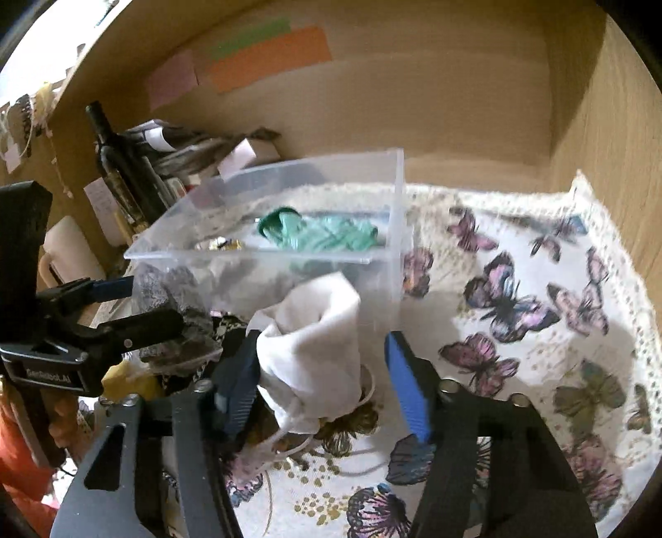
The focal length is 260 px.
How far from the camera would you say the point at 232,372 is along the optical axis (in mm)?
82

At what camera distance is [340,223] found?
0.22 meters

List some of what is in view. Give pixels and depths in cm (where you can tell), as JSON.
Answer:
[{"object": "butterfly cloth", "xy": [538, 331], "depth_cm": 12.9}, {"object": "green cloth", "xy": [323, 234], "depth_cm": 21.1}, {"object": "white cloth pouch", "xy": [315, 344], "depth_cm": 9.9}, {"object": "clear plastic bin", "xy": [385, 207]}]

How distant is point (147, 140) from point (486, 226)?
1.497 ft

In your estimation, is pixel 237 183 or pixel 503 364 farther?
pixel 237 183

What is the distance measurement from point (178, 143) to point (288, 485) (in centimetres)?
44.0

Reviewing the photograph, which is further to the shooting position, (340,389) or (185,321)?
(185,321)

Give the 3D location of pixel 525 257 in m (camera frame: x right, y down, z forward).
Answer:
(0.170, -0.014, 0.168)

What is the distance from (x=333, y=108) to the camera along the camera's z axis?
310 millimetres

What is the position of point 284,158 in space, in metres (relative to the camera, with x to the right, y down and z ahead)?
(-0.067, -0.190, 0.385)

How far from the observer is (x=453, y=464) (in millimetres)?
43

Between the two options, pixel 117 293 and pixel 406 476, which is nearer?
pixel 406 476

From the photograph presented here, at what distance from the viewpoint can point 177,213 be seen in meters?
0.26

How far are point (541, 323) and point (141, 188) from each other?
493mm

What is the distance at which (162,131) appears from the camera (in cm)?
26.8

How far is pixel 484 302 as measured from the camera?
0.16 meters

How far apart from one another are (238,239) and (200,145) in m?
0.16

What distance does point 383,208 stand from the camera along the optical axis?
284mm
